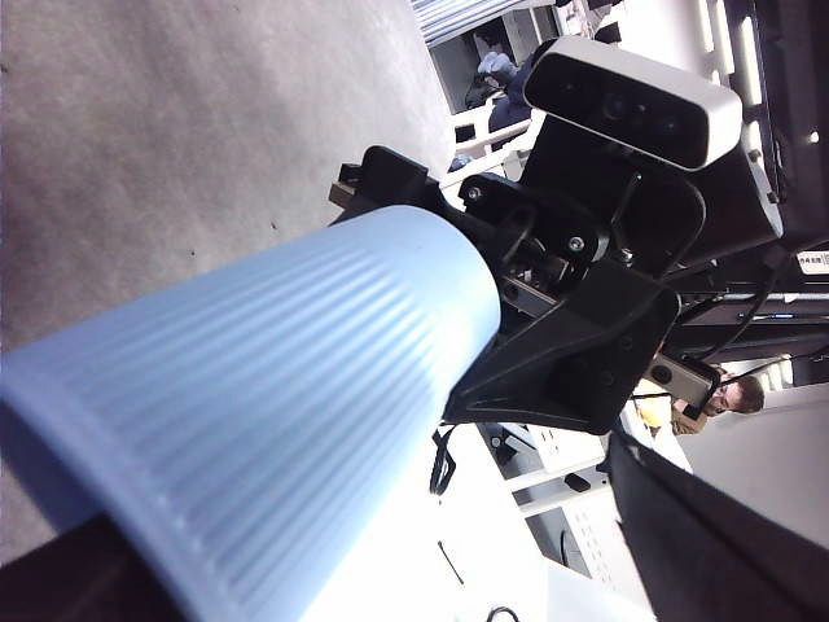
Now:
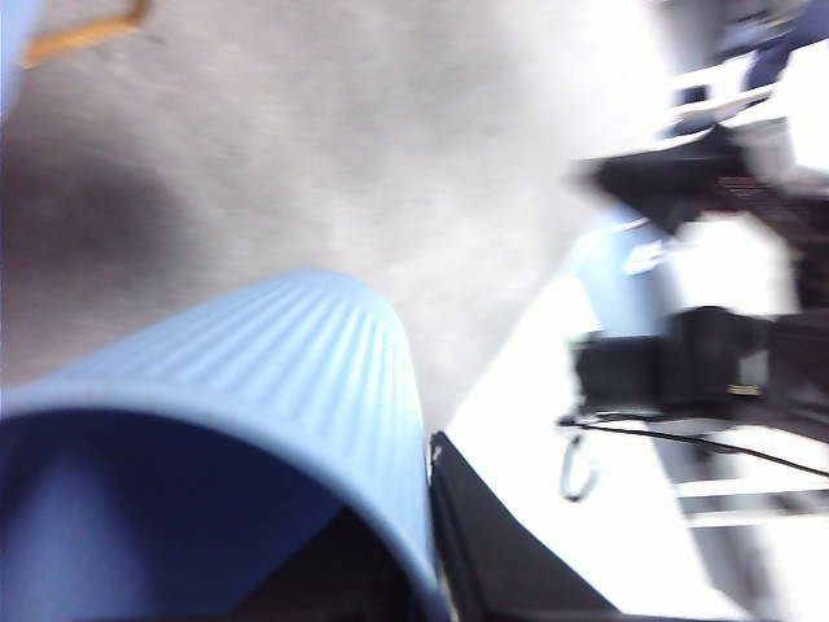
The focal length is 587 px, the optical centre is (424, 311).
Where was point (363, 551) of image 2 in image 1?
on the gripper
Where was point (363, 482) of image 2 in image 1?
moved
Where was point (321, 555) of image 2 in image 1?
on the gripper
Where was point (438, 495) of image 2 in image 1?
on the gripper
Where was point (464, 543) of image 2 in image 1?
on the gripper
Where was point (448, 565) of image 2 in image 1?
on the gripper
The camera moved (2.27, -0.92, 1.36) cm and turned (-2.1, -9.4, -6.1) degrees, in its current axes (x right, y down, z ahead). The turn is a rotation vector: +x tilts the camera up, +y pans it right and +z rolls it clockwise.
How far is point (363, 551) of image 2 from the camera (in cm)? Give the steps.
In image 1: it moves with the camera, so can't triangulate
Estimated depth ≈ 7.9 cm
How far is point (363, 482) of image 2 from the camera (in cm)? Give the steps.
In image 1: it moved, so can't triangulate
Estimated depth ≈ 8.6 cm
